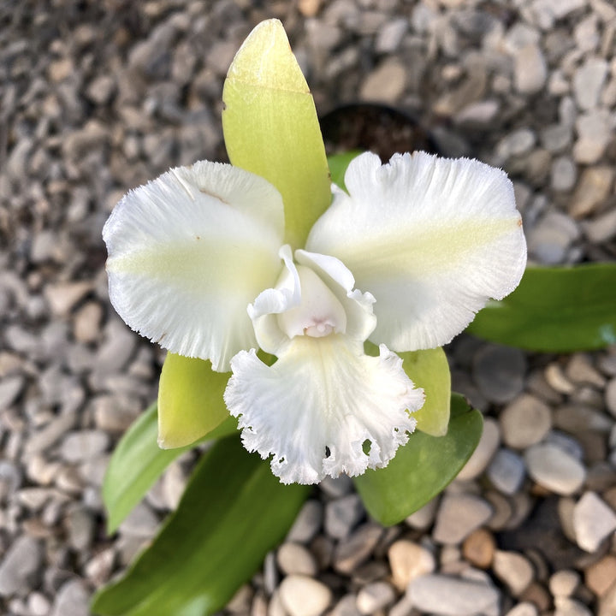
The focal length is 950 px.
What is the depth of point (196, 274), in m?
0.263
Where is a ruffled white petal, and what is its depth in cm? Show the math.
Position in the image: (424, 243)
Endpoints: (334, 200), (517, 284)
Size in the image = √((517 - 334)² + (284 - 200)²) = 201 px
Real size ≈ 5.7 cm
Depth = focal length · real size / size in the image = 950 · 5.7 / 201 = 26.9 cm
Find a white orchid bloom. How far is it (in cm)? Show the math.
Position in the image: (312, 293)
Endpoints: (117, 310), (521, 275)
Size in the image = √((521 - 117)² + (310 - 275)²) = 406 px
Real size ≈ 11.4 cm
Depth = focal length · real size / size in the image = 950 · 11.4 / 406 = 26.7 cm
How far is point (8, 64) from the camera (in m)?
0.609
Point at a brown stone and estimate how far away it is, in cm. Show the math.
Position in the image: (591, 191)
Endpoints: (573, 216), (607, 167)
Size in the image = √((607 - 573)² + (216 - 167)²) = 60 px
Real size ≈ 2.8 cm
Depth = focal length · real size / size in the image = 950 · 2.8 / 60 = 44.3 cm
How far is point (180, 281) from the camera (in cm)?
26.1
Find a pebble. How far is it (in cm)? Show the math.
Position in the image: (554, 468)
Endpoints: (525, 451), (581, 485)
Size in the image = √((581 - 525)² + (485 - 451)²) = 66 px
Real size ≈ 2.6 cm
Depth = focal length · real size / size in the image = 950 · 2.6 / 66 = 37.4 cm
